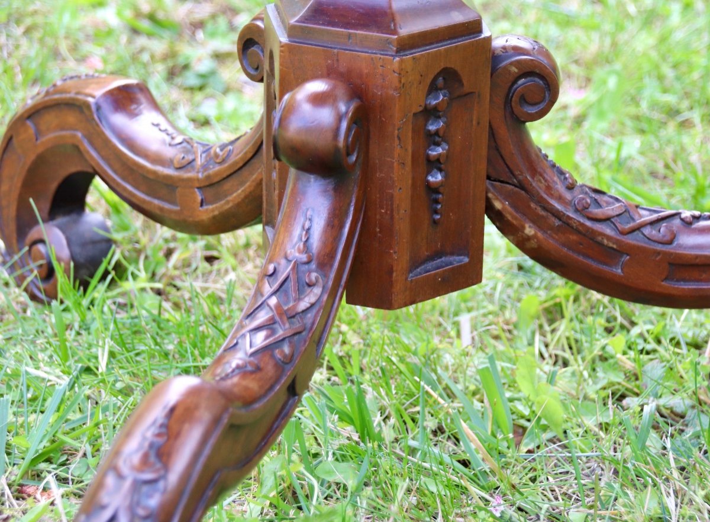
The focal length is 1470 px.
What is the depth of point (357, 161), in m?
0.940
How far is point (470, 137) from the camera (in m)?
0.982
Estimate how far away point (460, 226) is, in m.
1.005
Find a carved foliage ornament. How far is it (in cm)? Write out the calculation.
Position in the image: (276, 310)
Edges: (226, 379), (312, 210)
Size in the image = sqrt((312 - 226)^2 + (379 - 210)^2) = 190 px
True size: about 11.5 cm
Depth = focal length * true size / size in the image = 1470 * 11.5 / 190 = 89.0 cm
